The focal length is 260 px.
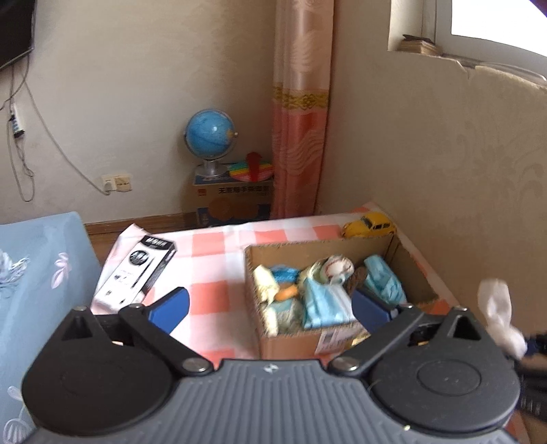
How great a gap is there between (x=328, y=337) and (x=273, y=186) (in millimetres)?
853

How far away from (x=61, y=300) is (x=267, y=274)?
65.8 centimetres

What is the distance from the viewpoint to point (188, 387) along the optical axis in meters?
0.050

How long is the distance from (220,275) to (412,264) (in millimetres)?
285

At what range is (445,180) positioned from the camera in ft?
1.177

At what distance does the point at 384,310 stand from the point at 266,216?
1053 mm

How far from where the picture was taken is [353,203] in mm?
700

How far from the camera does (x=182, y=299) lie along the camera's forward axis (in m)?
0.126

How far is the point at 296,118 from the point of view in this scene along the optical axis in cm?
74.1

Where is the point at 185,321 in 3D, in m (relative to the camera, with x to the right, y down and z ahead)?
(-0.114, 0.123, 0.312)

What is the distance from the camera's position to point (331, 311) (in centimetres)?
26.0

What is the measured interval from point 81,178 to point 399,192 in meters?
1.417

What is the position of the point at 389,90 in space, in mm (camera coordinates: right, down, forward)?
(264, -309, 458)

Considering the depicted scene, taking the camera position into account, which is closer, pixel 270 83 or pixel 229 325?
pixel 229 325

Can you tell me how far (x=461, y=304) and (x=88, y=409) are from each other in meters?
0.474

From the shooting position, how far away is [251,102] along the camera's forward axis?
3.505ft

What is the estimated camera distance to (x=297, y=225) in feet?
1.614

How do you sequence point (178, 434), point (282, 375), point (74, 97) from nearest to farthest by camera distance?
1. point (178, 434)
2. point (282, 375)
3. point (74, 97)

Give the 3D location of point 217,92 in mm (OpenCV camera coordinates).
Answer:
(-237, -618, 1007)

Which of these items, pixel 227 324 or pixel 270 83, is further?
pixel 270 83

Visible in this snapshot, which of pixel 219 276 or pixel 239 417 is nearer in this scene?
pixel 239 417

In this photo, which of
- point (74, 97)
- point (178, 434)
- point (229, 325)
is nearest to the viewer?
point (178, 434)

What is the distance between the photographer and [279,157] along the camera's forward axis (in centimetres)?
90.3
